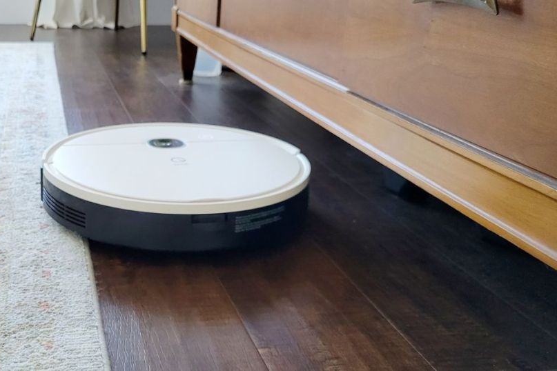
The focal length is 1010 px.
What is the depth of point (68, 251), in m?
1.29
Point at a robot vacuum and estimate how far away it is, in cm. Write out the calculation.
Pixel: (174, 187)
Opposite edges: (41, 182), (306, 191)
Span in pixels = √((306 - 41)² + (191 - 182)²) = 265 px
Actual span ≈ 35.0 cm
Distance from the camera = focal length · actual span / span in pixels = 1010 · 35.0 / 265 = 133.4 cm
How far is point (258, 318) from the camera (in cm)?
117.4
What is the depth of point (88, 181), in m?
1.32
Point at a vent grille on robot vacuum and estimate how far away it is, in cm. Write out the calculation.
Pixel: (63, 209)
Opposite edges: (42, 195), (85, 224)
Span in pixels = √((85 - 42)² + (224 - 195)²) = 52 px
Actual span ≈ 6.8 cm
Distance from the camera = focal length · actual span / span in pixels = 1010 · 6.8 / 52 = 132.1 cm
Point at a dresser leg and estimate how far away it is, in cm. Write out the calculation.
Pixel: (186, 58)
Opposite edges: (184, 38), (188, 83)
Span in pixels = √((188 - 184)² + (83 - 38)²) = 45 px
Actual span ≈ 10.7 cm
Distance from the camera = focal length · actual span / span in pixels = 1010 · 10.7 / 45 = 240.2 cm
